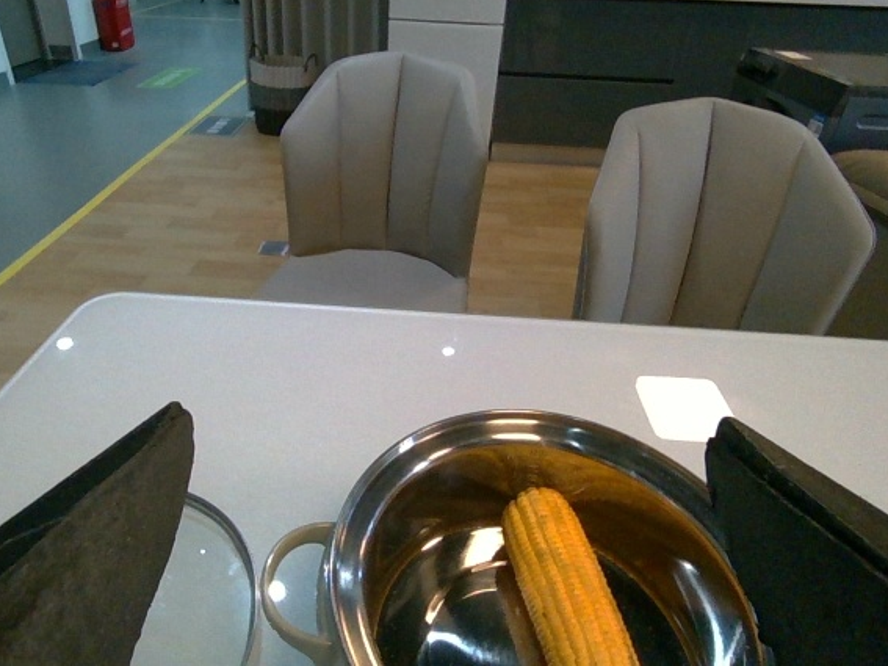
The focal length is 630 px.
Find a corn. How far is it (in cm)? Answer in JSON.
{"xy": [567, 596], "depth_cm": 36.6}
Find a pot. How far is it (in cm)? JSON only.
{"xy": [417, 588], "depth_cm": 40.7}
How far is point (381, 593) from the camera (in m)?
0.379
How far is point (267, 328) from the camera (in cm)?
76.0
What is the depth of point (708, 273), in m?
1.162
